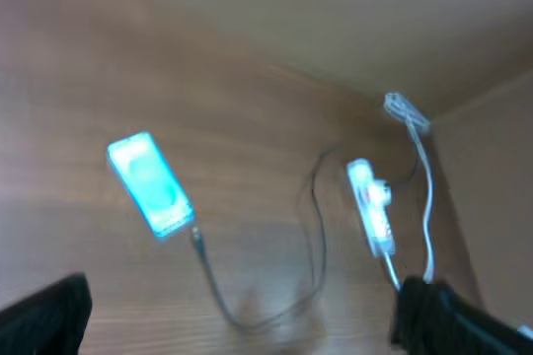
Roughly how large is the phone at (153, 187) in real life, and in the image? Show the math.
Actual size ~ 16.0 cm
Opposite edges: (124, 138), (179, 230)
Size in pixels = sqrt((179 - 124)**2 + (230 - 138)**2) = 107 px
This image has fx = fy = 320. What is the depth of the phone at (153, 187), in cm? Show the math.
Distance from the camera = focal length * actual size / size in pixels = 320 * 16.0 / 107 = 47.9 cm
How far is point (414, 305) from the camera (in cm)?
8.7
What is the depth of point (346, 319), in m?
0.58
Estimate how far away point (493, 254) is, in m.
0.83
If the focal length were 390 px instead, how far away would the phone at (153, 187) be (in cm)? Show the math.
Distance from the camera = focal length * actual size / size in pixels = 390 * 16.0 / 107 = 58.3 cm
